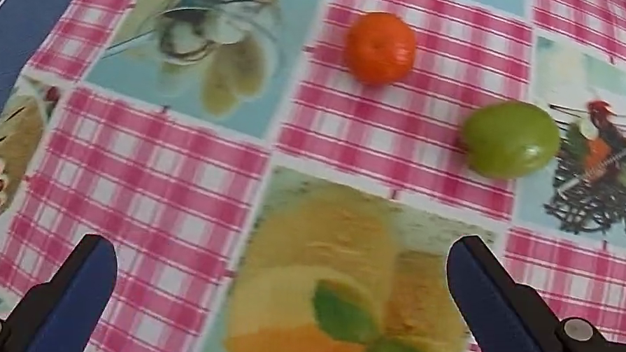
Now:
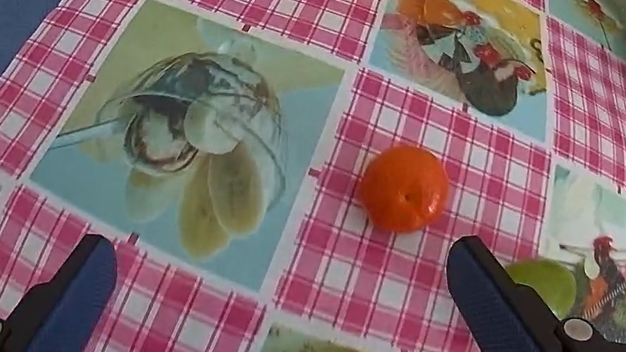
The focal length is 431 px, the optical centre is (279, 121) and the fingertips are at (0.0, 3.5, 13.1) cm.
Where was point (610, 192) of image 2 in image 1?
[602, 62]
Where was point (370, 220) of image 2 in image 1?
[358, 81]
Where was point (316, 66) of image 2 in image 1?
out of view
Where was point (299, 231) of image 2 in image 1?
[296, 92]
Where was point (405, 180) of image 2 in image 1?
[371, 33]
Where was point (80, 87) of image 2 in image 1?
[123, 13]
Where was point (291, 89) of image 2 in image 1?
out of view
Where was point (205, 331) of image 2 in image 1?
[221, 174]
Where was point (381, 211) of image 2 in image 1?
[359, 67]
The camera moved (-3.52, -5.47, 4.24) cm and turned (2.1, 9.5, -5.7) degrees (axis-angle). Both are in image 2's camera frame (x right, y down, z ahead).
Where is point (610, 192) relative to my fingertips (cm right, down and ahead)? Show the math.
Same point in image 1: (602, 62)
Lens distortion: too large to triangulate
Depth ~ 20.6 cm
Right of the camera ~ 20.6 cm
Down from the camera ~ 4.4 cm
Offset = (right, down, depth) - fingertips = (20.6, 4.4, 20.6) - (0.0, 3.5, 13.1) = (20.6, 0.9, 7.5) cm
If I closed now, would that point be between the fingertips? no
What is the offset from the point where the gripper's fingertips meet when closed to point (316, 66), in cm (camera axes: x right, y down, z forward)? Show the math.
Same point in image 1: out of view, so can't triangulate
Depth ~ 21.7 cm
Right of the camera = (x - centre x) * depth / focal length = (316 - 279) * 21.7 / 431 = 1.9 cm
Down from the camera = (y - centre y) * depth / focal length = (66 - 121) * 21.7 / 431 = -2.8 cm
Offset = (right, down, depth) - fingertips = (1.9, -2.8, 21.7) - (0.0, 3.5, 13.1) = (1.9, -6.3, 8.6) cm
If I closed now, would that point be between the fingertips? no
